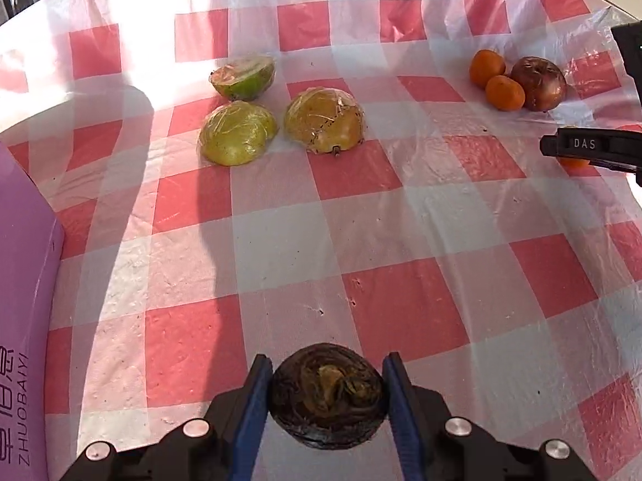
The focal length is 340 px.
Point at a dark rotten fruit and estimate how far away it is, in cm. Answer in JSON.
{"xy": [325, 394], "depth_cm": 10.2}
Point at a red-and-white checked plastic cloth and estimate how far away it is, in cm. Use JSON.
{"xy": [451, 247], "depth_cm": 19.8}
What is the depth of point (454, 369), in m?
0.16
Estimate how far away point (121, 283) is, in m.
0.18
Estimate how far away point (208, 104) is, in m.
0.28
